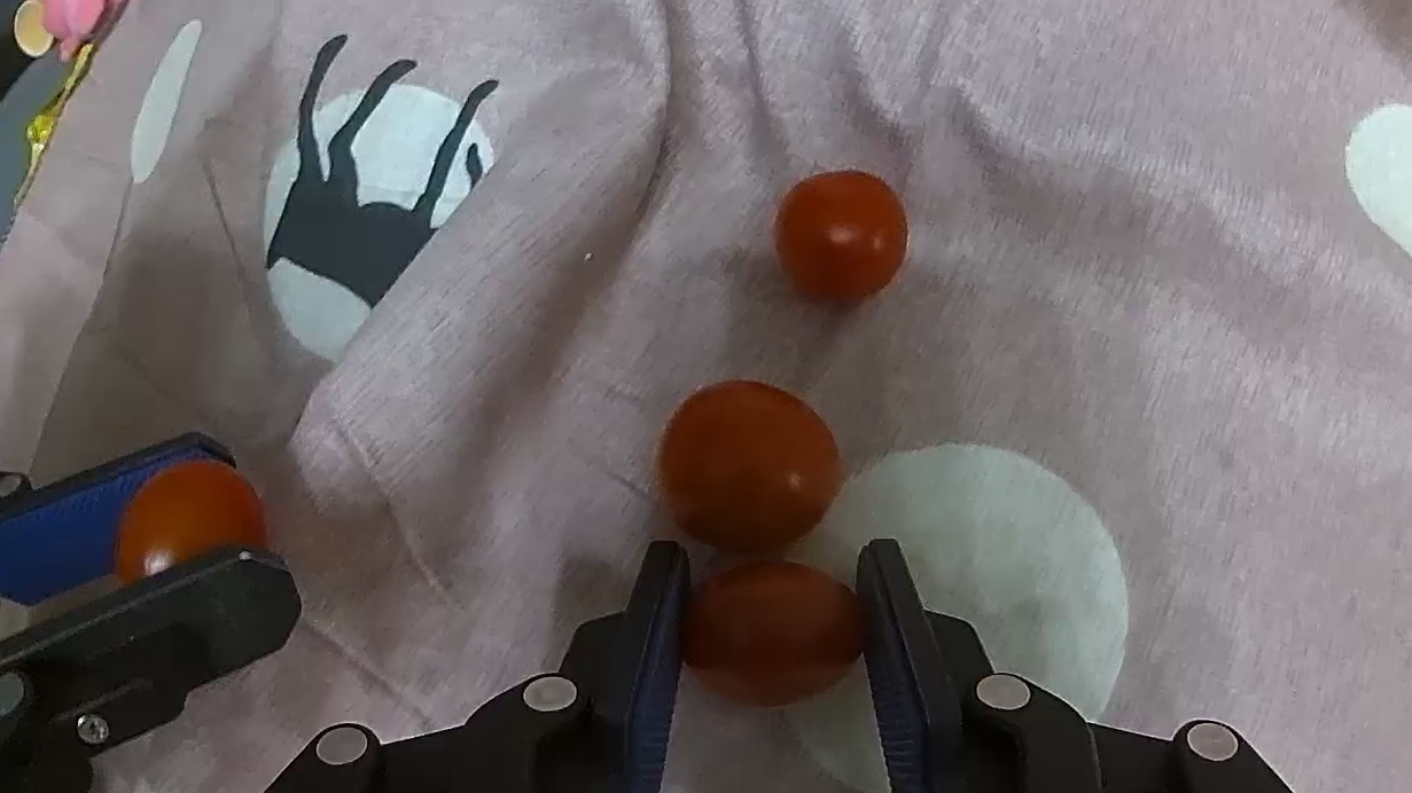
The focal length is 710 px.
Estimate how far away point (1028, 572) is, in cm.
12.5
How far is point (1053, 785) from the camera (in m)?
0.062
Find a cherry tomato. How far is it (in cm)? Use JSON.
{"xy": [748, 464], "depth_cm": 11.6}
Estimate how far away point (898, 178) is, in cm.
15.4
